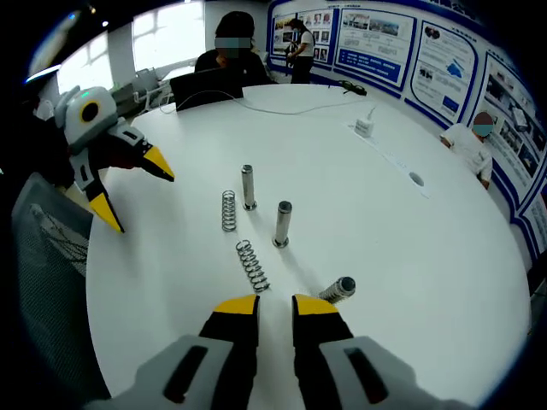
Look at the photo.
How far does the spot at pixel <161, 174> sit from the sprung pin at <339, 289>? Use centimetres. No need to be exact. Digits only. 20
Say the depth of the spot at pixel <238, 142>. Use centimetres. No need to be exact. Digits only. 31
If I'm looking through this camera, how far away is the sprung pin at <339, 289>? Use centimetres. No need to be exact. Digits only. 11
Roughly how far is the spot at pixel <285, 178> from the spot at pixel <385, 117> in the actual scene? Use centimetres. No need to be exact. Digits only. 57
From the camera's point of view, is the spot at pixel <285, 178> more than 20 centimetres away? Yes
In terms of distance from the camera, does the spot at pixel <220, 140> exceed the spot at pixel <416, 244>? Yes
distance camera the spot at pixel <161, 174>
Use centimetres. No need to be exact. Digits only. 16
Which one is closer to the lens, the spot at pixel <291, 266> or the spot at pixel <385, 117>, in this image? spot at pixel <291, 266>
